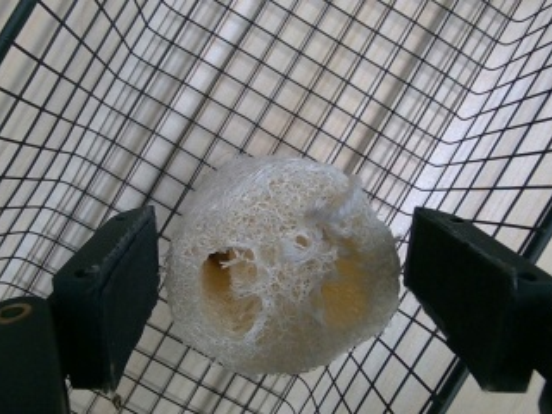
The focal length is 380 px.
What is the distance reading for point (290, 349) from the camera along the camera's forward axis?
10.2cm

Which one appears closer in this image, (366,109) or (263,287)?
(263,287)

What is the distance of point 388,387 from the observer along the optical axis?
7.28 inches

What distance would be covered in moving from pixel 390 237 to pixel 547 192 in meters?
0.15

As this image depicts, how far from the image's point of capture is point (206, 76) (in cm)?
16.8

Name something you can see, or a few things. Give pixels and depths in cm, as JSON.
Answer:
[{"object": "loofah", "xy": [282, 263], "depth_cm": 9.3}]

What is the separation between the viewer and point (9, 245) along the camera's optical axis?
16.0 cm

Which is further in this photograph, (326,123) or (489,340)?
(326,123)

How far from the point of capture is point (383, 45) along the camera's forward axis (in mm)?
177

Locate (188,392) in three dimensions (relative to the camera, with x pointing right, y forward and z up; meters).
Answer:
(-0.041, 0.174, -0.088)

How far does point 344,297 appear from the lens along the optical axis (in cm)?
9.9

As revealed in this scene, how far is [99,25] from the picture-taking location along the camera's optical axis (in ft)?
0.53

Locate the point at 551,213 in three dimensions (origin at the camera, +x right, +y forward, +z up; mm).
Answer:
(73, 104, -2)

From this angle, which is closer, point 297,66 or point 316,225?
point 316,225

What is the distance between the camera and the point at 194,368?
0.569 ft

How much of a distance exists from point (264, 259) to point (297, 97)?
0.339 feet

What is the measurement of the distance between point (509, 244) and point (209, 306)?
0.16 meters

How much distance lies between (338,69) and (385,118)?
0.03 metres
